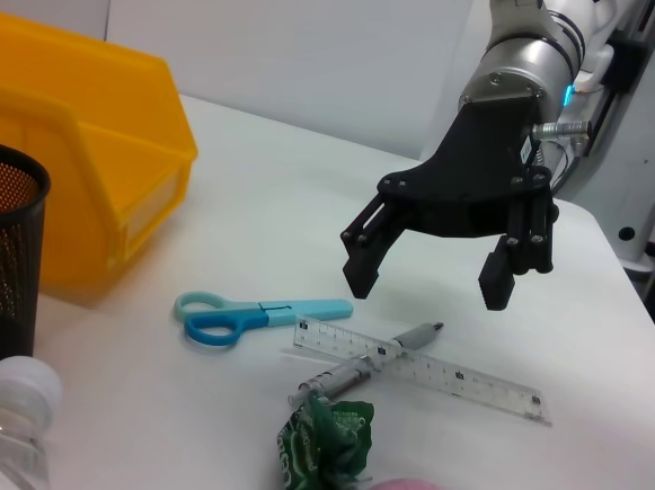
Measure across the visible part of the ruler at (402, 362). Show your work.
True span ~ 16.0 cm
Edges: (295, 327), (546, 409)
Span in the image = sqrt((546 - 295)**2 + (409 - 327)**2) = 264 px
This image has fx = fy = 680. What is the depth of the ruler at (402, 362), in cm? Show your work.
Distance from the camera = focal length * true span / span in the image = 680 * 16.0 / 264 = 41.2 cm
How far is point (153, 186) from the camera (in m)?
0.435
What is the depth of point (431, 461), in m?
0.357
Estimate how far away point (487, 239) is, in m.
0.642
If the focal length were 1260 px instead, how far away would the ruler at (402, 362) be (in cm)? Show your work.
Distance from the camera = focal length * true span / span in the image = 1260 * 16.0 / 264 = 76.4 cm
